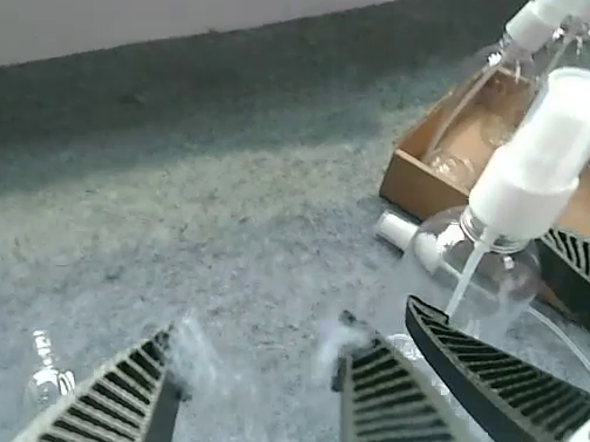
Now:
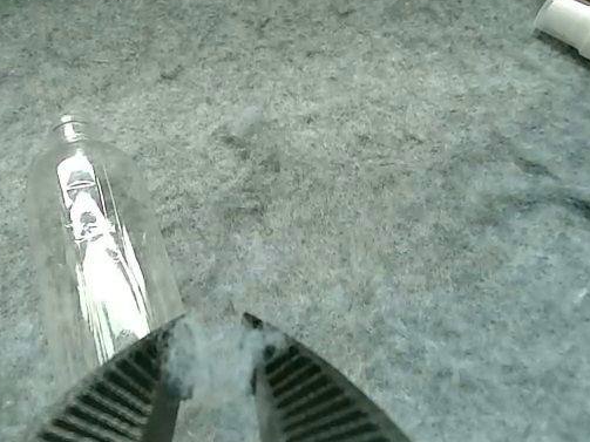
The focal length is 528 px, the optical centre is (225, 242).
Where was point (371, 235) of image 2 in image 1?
[260, 406]
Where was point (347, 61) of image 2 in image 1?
[244, 261]
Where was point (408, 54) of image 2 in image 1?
[288, 256]
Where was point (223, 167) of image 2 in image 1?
hidden
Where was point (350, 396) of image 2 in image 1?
on the gripper
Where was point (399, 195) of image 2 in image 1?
[280, 373]
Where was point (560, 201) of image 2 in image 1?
hidden
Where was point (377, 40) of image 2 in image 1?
[265, 243]
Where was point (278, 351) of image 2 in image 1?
on the gripper
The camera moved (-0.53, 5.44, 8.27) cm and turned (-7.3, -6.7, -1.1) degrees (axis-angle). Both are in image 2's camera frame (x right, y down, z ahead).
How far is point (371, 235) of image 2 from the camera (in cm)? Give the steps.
In image 1: (260, 406)
Lens distortion: small
Without the rotation = (260, 406) rotated by (7.3, 6.7, 1.1) degrees = (318, 338)
Shift in y = 338 - 235 = 103 px
Pixels from centre = 338 - 242 = 96 px
Depth = (focal length * move down - pixels from centre * move ahead) / shift = (528 * 5.44 - 96 * 8.27) / 103 = (2872.32 - 793.92) / 103 = 2078.4 / 103 = 20.2 cm
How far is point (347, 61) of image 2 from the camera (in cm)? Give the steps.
In image 1: (244, 261)
Lens distortion: small
Without the rotation = (244, 261) rotated by (7.3, 6.7, 1.1) degrees = (307, 194)
Shift in y = 194 - 61 = 133 px
Pixels from centre = 194 - 242 = -48 px
Depth = (focal length * move down - pixels from centre * move ahead) / shift = (528 * 5.44 - (-48) * 8.27) / 133 = (2872.32 - (-396.96)) / 133 = 3269.28 / 133 = 24.6 cm
